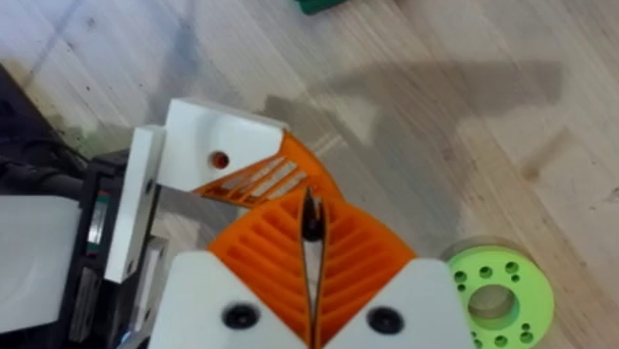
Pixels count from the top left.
**Question:** i need the depth for pixel (x=558, y=208)
A rough figure will do. Don't use digits.
**Answer:** Three hundred seventy-four millimetres.

**Question:** hey which is further back, pixel (x=21, y=245) or pixel (x=190, y=292)
**Answer:** Pixel (x=21, y=245).

**Question:** Say the depth of pixel (x=509, y=278). A rough figure will do. Don't use digits.
**Answer:** Three hundred seventy millimetres.

